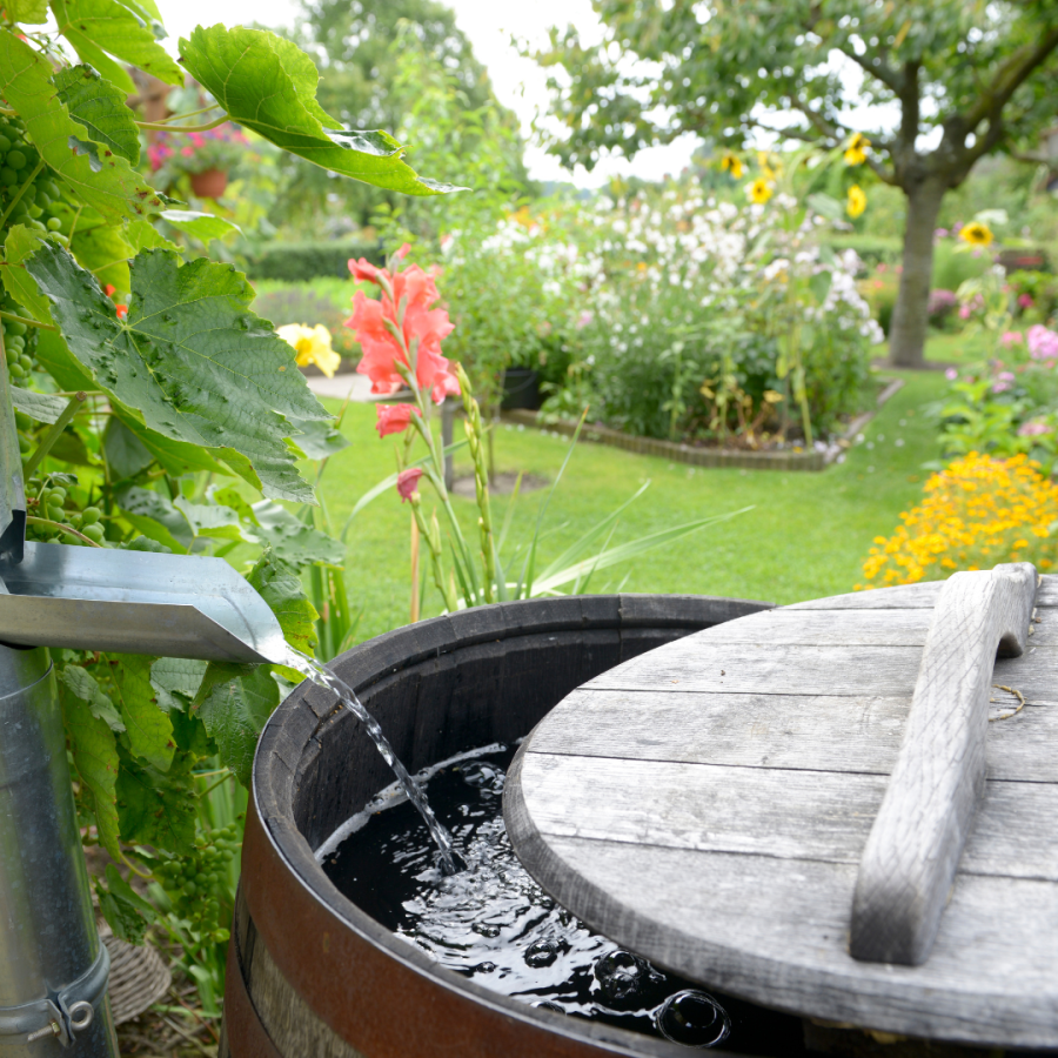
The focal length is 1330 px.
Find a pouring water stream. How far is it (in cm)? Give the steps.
Position in the image: (382, 748)
Edge pixels: (288, 644), (460, 868)
Size in pixels = √((460 − 288)² + (868 − 644)²) = 282 px
Real size ≈ 19.8 cm
Depth = focal length × real size ÷ size in pixels = 1330 × 19.8 ÷ 282 = 93.4 cm
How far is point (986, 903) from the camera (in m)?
0.663
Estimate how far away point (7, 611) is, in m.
0.750
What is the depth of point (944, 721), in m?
0.729
